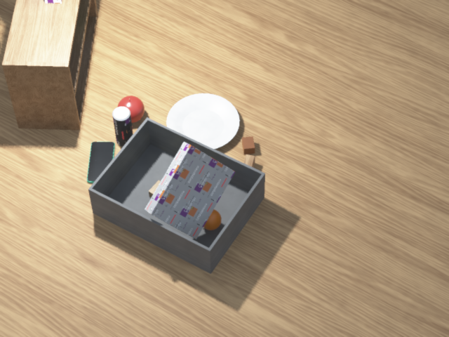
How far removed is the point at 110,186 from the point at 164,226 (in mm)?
271

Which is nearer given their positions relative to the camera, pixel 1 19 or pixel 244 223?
pixel 244 223

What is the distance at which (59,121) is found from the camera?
3.327m

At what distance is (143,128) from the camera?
3.219 meters

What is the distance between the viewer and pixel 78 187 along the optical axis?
323.0 centimetres

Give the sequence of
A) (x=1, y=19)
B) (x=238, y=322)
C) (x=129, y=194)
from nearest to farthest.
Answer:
(x=238, y=322) → (x=129, y=194) → (x=1, y=19)

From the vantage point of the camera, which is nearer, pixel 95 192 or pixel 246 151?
pixel 95 192

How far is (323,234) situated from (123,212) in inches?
22.44

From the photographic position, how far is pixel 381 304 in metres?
2.987

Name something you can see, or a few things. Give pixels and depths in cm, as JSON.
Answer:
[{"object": "box", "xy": [189, 190], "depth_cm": 302.1}, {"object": "can", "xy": [122, 125], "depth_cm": 322.7}]

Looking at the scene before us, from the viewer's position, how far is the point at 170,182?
2995mm

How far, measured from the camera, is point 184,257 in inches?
120.61

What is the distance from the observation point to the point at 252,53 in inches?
139.18

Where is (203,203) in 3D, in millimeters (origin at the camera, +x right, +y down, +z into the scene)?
(-57, 96, 3044)

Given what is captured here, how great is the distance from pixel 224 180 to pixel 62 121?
58.7cm

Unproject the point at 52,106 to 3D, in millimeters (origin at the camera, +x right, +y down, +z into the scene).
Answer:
(-513, -185, 3268)

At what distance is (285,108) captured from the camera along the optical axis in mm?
3397

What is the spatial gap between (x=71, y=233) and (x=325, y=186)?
750 millimetres
